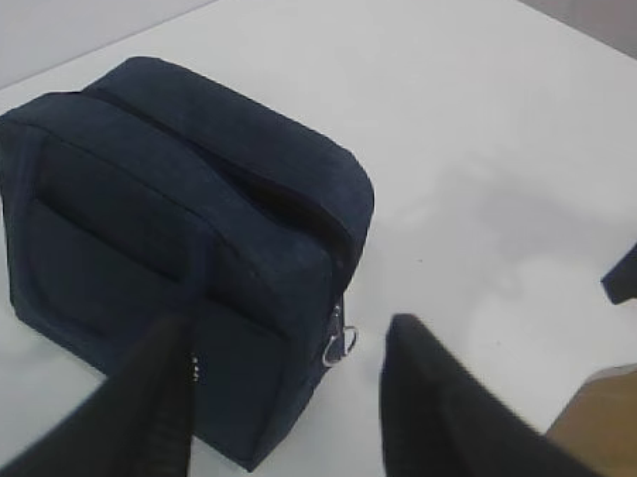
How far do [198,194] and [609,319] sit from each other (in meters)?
0.381

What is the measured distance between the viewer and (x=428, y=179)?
2.191ft

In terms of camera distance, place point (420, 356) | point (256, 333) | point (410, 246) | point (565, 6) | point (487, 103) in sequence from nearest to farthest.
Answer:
point (420, 356) → point (256, 333) → point (410, 246) → point (487, 103) → point (565, 6)

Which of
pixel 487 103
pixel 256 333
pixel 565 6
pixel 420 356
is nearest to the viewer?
pixel 420 356

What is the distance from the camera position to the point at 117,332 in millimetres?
448

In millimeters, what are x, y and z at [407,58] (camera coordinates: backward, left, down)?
(-795, -103, -207)

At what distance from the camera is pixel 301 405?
463 millimetres

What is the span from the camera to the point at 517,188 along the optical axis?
67.4 cm

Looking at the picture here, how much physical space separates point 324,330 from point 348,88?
1.318 ft

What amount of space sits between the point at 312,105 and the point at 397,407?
63.4 centimetres

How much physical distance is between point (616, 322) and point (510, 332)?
9.1 centimetres

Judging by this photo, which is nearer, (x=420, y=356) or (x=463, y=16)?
(x=420, y=356)

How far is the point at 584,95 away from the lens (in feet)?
2.577

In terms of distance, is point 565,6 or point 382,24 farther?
point 565,6

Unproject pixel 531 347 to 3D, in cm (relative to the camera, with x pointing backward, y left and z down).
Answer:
(-56.0, -16.4, 8.3)

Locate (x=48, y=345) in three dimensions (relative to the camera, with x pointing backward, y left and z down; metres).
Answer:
(-0.505, 0.196, 0.077)

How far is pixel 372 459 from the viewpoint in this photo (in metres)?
0.485

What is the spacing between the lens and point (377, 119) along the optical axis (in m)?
0.717

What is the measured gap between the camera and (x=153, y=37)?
760 millimetres

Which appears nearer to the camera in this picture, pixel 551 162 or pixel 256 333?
pixel 256 333

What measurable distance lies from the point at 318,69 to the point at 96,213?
0.427 meters

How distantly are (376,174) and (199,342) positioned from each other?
30.8 cm

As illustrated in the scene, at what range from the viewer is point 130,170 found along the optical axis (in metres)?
0.369
